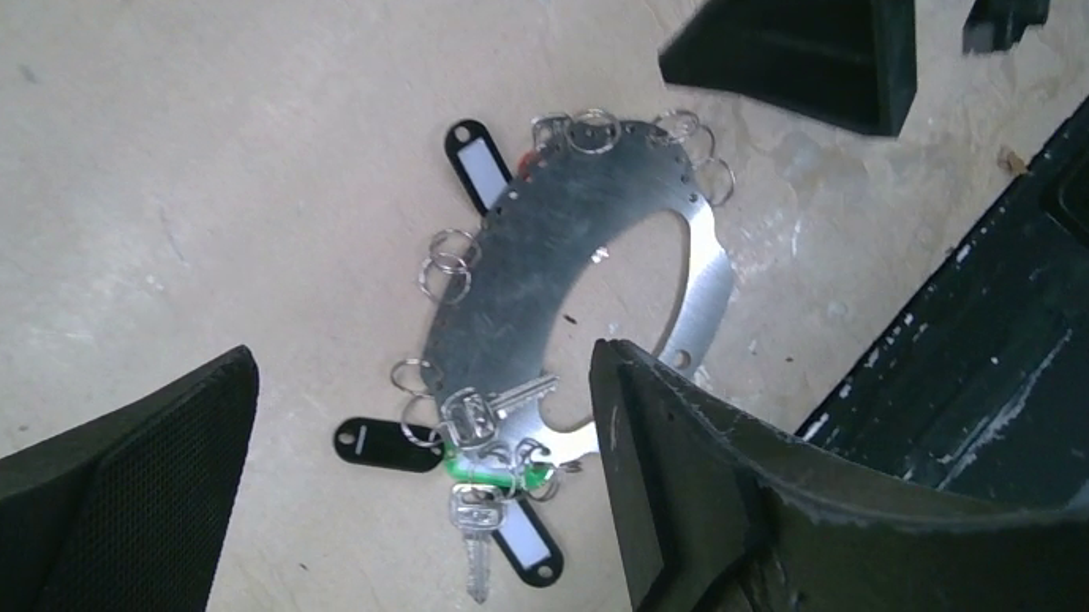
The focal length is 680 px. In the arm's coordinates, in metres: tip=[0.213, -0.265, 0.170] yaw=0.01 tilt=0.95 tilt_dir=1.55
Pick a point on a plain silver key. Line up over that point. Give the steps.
Plain silver key: at (476, 500)
Spot straight below the gripper: (433, 329)
Offset right in the image ≈ 0.020 m
Offset up in the image ≈ -0.076 m
Image right, in the arm's axes = (cos(yaw), sin(yaw)) = (cos(0.01), sin(0.01)) = (1.000, 0.010)
Image up, in the arm's axes = (-sin(yaw), cos(yaw)) = (-0.010, 1.000)
Move = offset right × image right + offset up × image up = 0.020 × (1.000, 0.010) + (-0.076) × (-0.010, 1.000) = (0.021, -0.076) m
Target = tip + move = (0.213, -0.265) + (0.021, -0.076) = (0.234, -0.341) m
Distance to move = √(0.021² + (-0.076)²) = 0.079 m
Lined up to begin with (within 0.02 m)? 0.079 ≥ 0.02, so no
